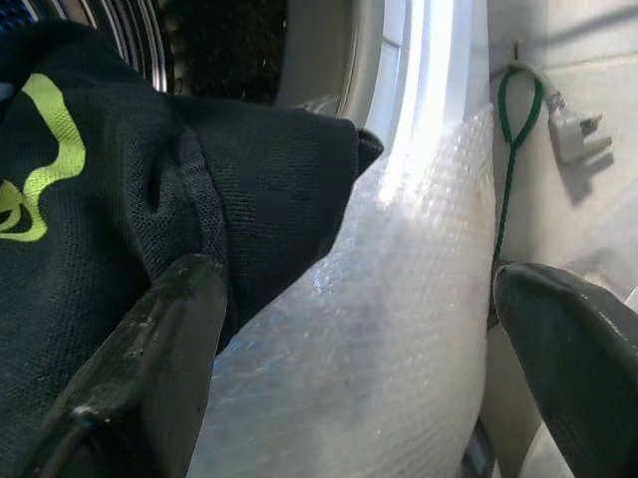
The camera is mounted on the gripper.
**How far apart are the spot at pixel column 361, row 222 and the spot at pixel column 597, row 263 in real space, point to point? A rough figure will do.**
27 cm.

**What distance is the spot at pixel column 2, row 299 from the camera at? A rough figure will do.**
10 cm.

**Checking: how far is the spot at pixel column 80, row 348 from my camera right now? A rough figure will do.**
9 cm.

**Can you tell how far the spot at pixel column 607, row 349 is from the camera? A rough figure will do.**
6 cm.

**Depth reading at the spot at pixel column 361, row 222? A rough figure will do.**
20 cm.

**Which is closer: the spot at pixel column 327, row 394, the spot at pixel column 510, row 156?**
The spot at pixel column 327, row 394.

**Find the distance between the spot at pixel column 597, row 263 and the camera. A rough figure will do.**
35 cm.

